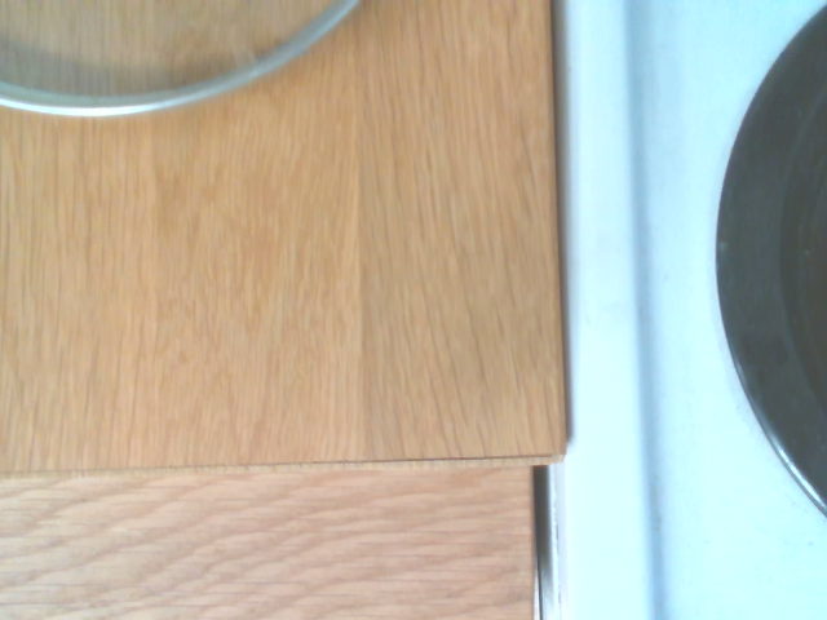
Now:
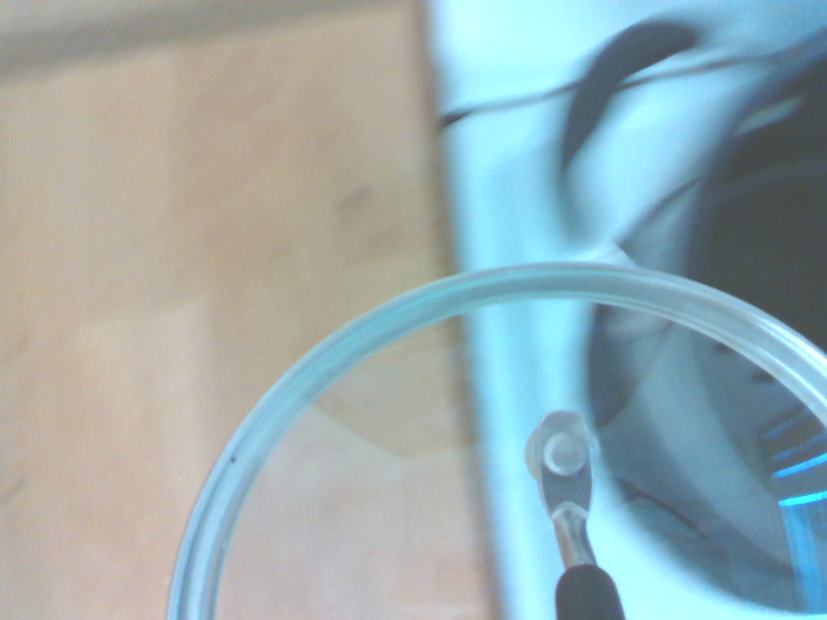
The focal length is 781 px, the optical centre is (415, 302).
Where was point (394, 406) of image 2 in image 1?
out of view
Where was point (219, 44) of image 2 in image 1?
out of view
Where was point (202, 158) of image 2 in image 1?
out of view
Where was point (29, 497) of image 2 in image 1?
out of view
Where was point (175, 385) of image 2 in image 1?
out of view
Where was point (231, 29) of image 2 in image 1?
out of view
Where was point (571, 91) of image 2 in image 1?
out of view
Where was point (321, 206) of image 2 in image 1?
out of view
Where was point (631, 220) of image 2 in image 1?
out of view
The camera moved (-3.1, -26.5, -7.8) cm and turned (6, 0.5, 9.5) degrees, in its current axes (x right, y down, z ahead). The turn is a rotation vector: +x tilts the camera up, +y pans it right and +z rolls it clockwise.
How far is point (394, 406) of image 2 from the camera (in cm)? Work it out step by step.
In image 1: out of view, so can't triangulate
Depth ≈ 31.3 cm
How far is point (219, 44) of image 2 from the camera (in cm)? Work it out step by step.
In image 1: out of view, so can't triangulate
Depth ≈ 33.4 cm
